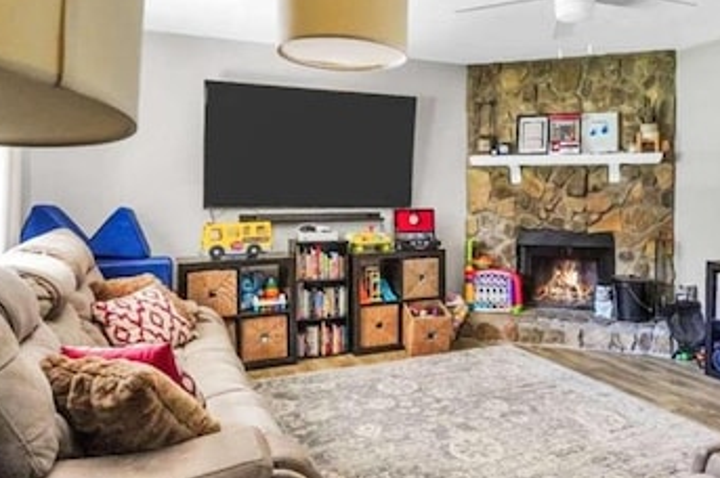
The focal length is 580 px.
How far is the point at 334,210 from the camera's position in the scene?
4.89 metres

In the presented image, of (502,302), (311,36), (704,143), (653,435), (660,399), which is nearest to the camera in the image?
(311,36)

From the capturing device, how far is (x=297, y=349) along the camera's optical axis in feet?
14.8

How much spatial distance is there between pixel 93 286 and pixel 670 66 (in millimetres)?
4407

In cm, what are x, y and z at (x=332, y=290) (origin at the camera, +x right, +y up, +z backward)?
(-18, -39, -468)

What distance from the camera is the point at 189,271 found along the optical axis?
4.21 meters

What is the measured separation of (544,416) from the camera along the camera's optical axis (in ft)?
10.3

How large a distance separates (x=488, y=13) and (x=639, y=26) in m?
1.11

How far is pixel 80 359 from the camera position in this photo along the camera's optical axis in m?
1.77

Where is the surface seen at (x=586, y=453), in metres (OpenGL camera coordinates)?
(1.08, -1.01, -2.68)

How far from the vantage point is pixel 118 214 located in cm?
419

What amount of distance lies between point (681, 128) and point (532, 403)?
2.67 m

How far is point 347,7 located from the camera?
1569mm

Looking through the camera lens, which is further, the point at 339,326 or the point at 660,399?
the point at 339,326

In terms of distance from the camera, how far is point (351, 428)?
312cm

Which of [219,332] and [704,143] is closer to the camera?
[219,332]

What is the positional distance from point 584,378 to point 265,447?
2783 mm

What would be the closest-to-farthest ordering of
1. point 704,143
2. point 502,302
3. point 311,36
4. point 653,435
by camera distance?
point 311,36
point 653,435
point 704,143
point 502,302

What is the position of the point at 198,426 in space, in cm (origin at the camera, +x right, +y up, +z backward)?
(-41, -49, -165)

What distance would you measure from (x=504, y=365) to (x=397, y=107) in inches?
89.5

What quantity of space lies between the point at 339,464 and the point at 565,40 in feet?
11.1

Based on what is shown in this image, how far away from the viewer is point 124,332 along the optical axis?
299 centimetres

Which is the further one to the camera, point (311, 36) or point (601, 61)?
point (601, 61)
